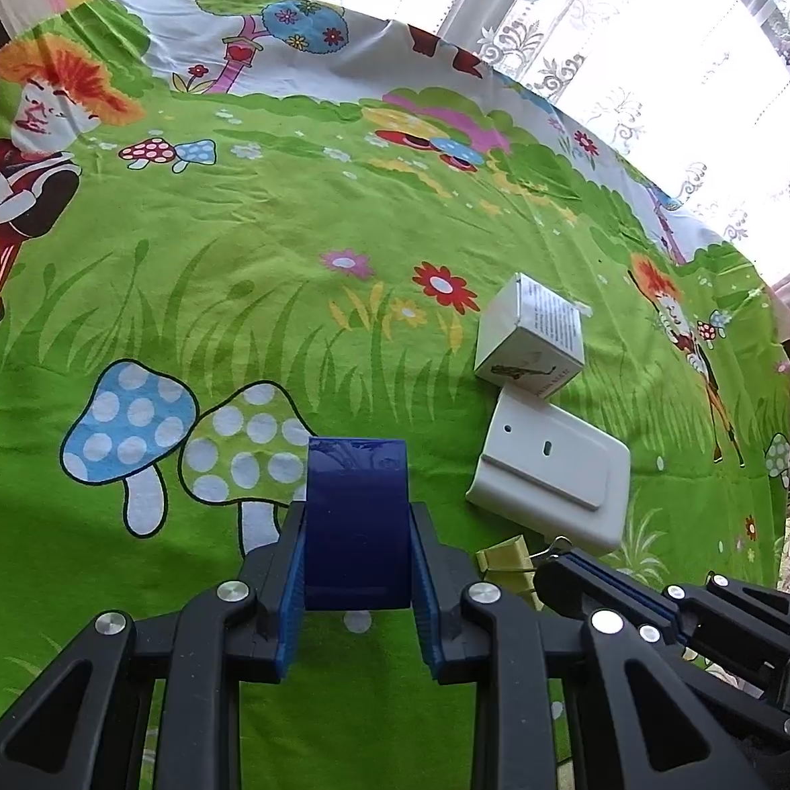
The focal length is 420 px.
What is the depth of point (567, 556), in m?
0.122
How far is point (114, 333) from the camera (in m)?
0.145
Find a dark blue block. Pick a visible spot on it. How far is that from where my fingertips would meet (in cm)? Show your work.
Where the fingertips would meet: at (353, 512), depth ≈ 13.1 cm
Dark blue block: at (356, 560), depth ≈ 10.3 cm
Forward = object depth − fingertip depth = 10.3 − 13.1 = -2.8 cm
Right of the fingertips ≈ 0.1 cm
Down from the fingertips ≈ 0.6 cm
Total distance = √(forward² + right² + down²) = √((-2.8)² + 0.1² + 0.6²) = 2.9 cm
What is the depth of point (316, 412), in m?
0.159
